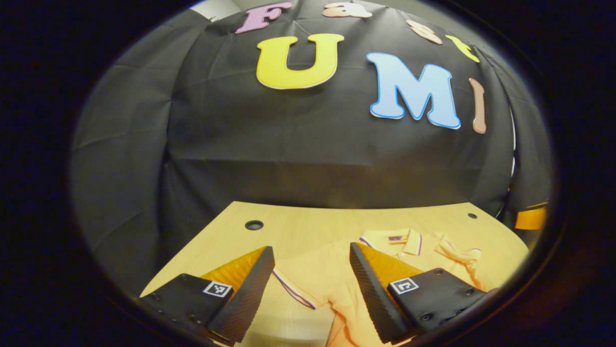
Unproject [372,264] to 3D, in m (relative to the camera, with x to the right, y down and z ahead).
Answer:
(0.049, 0.078, 0.098)

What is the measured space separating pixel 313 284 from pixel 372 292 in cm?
24.2

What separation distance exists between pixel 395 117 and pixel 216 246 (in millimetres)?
725

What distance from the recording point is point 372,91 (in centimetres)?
49.1

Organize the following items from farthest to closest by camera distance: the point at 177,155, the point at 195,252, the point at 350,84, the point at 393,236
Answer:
the point at 177,155 → the point at 350,84 → the point at 393,236 → the point at 195,252

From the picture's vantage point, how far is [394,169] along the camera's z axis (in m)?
0.527

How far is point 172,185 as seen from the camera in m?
0.610

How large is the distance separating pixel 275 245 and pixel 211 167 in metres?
0.455

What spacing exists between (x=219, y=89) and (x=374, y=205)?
33.05 inches

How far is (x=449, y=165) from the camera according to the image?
0.485 m

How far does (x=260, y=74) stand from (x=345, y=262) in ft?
2.482

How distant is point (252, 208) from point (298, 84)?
1.797ft

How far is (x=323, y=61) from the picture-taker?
0.491 m

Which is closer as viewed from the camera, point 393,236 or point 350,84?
point 393,236

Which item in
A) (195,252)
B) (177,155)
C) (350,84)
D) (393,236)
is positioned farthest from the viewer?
(177,155)

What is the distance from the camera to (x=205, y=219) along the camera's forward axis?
65.6 centimetres

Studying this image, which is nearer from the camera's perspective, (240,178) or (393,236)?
(393,236)

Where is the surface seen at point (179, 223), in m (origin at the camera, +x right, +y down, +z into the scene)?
(-0.728, 0.315, 0.659)

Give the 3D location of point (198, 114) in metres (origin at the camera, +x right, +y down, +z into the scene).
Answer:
(-0.478, -0.292, 0.548)

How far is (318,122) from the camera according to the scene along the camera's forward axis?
0.532 meters

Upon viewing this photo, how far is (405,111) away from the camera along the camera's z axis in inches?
18.88

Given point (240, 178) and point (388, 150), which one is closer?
point (388, 150)

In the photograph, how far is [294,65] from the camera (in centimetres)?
51.1
